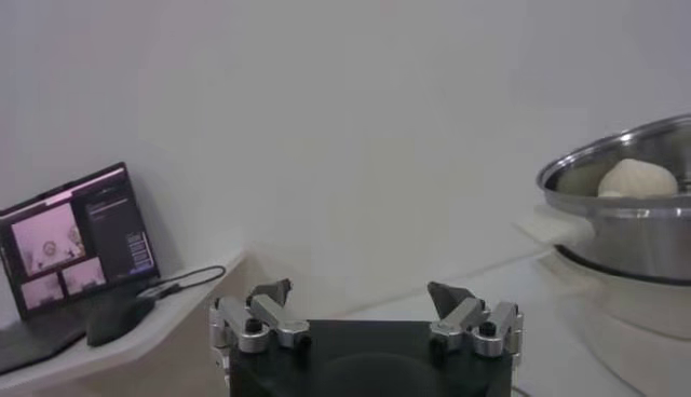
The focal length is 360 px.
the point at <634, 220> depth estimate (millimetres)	277
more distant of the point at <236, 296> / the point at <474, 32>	point at <236, 296>
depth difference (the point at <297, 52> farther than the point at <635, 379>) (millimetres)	327
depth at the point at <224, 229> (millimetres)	745
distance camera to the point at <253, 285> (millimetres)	761
